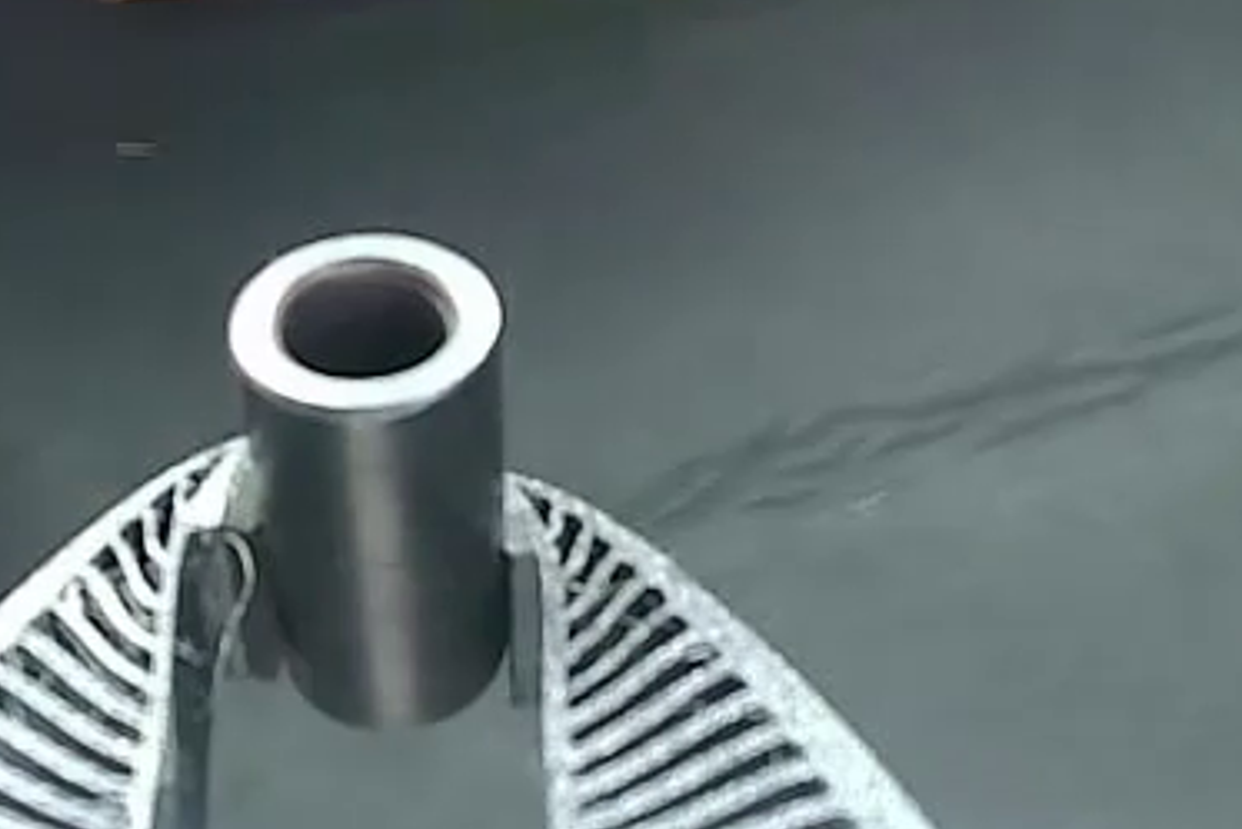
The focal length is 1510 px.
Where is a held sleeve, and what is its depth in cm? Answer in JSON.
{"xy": [374, 574], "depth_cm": 11.4}
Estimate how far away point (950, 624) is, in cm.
28.1
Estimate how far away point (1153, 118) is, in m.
0.38
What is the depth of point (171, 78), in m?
0.39
